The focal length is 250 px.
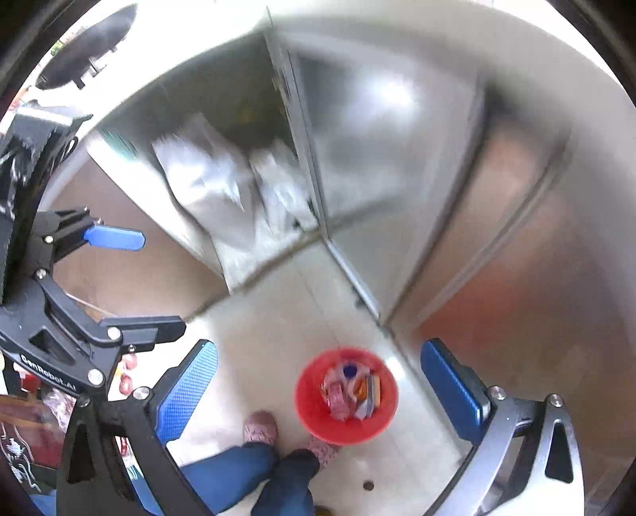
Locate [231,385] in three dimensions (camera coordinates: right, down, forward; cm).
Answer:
(-27.9, 36.0, 66.1)

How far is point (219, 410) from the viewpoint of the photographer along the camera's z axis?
2.066ft

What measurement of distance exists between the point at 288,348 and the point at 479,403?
67.7cm

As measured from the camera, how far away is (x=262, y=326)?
0.724 m

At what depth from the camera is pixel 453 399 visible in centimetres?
7.1

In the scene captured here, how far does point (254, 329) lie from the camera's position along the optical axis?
0.723 m

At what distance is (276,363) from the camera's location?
678mm

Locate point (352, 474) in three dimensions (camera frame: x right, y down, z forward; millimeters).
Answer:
(95, 608, 530)

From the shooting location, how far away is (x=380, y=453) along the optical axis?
546 mm

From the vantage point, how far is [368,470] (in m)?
0.530

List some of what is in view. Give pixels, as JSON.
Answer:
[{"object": "wrappers", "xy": [351, 391]}]

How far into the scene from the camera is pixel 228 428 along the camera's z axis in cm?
60.4
